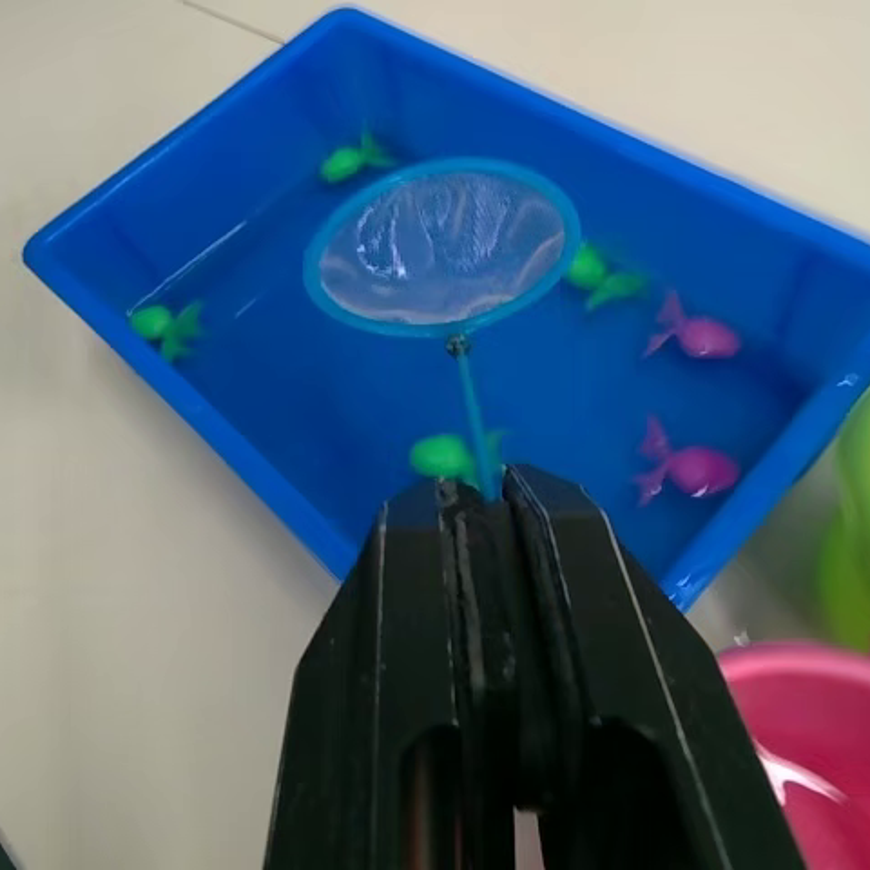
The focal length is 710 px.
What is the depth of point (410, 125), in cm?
34.0
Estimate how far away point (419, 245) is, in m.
0.208
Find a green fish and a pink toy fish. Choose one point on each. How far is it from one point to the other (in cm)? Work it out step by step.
Green fish: pixel (348, 162), depth: about 35.5 cm
Pink toy fish: pixel (707, 339), depth: about 25.5 cm
Gap across the image: about 17.5 cm
Depth gap = 35.5 - 25.5 = 10.0 cm
Total distance = sqrt(gap across the image^2 + depth gap^2) = sqrt(17.5^2 + 10.0^2) = 20.2 cm
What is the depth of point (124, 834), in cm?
23.1
